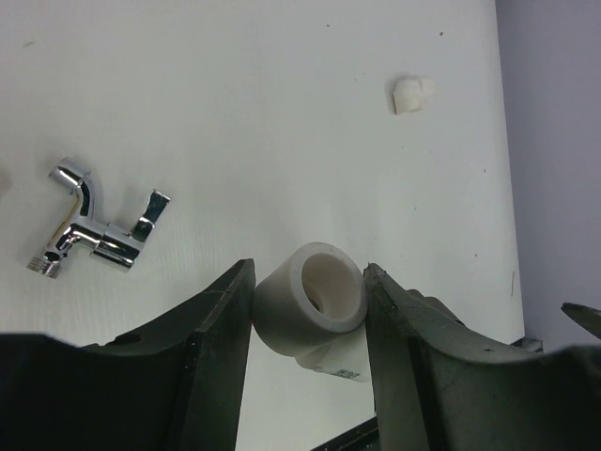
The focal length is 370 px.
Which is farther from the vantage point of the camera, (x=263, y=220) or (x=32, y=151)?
(x=263, y=220)

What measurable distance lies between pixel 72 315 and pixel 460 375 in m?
0.294

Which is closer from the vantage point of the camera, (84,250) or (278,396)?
(84,250)

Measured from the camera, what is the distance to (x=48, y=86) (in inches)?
10.52

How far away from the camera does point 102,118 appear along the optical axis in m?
0.288

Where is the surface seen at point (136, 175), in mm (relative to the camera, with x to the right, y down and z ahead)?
(-139, -42, 300)

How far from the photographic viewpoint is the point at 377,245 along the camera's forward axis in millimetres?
464

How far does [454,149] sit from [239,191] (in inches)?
15.23

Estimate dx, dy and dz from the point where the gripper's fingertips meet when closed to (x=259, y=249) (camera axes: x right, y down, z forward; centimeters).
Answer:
(-4.6, 0.4, 21.5)

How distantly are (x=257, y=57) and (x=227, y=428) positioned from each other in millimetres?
359

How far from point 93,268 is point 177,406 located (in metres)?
0.254

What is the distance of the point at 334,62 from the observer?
44.0 centimetres

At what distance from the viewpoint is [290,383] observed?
376 millimetres

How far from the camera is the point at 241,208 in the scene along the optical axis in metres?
0.355

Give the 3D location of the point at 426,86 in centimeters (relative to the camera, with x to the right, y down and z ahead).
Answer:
(16.2, -18.6, 48.8)

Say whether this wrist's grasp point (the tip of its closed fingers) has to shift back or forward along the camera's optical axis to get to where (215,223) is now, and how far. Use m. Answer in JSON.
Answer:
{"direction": "forward", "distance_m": 0.189}

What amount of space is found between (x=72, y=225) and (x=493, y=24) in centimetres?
78.1

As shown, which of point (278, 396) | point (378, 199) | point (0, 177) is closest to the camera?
point (0, 177)

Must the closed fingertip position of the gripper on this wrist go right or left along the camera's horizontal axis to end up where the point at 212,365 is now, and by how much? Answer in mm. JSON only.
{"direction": "left", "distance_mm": 23}

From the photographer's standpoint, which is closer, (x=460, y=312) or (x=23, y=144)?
(x=23, y=144)

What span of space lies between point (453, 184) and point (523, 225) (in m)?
0.261

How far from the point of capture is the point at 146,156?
1.002 feet

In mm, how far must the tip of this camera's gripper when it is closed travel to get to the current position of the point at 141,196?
209

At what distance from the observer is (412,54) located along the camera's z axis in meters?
0.534

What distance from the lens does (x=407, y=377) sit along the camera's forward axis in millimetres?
78

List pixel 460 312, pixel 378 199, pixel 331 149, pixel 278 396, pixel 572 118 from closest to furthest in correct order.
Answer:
pixel 278 396 < pixel 331 149 < pixel 378 199 < pixel 460 312 < pixel 572 118

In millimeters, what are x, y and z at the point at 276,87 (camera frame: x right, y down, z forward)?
(-31, -146, 387)
